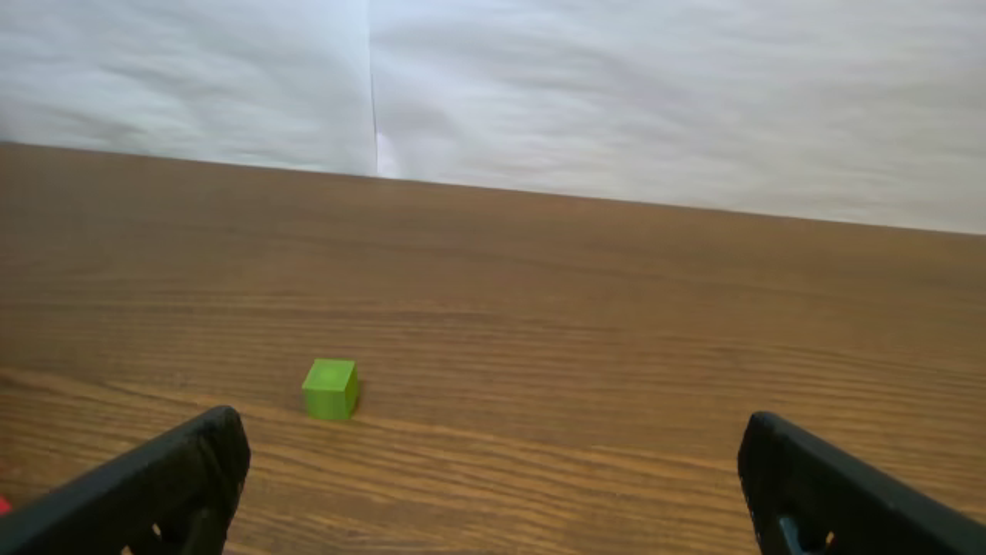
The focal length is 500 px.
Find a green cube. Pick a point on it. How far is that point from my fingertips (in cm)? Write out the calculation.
Where the fingertips would meet: pixel (496, 432), depth ≈ 9.8 cm
Green cube: pixel (332, 390), depth ≈ 30.4 cm
Ahead = object depth − fingertip depth = 30.4 − 9.8 = 20.6 cm
Right of the fingertips ≈ -9.9 cm
Down from the fingertips ≈ 3.6 cm
Distance = √(ahead² + right² + down²) = √(20.6² + (-9.9)² + 3.6²) = 23.1 cm
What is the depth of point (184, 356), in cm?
35.7
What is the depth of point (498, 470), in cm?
29.2
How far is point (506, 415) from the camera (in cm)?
32.8
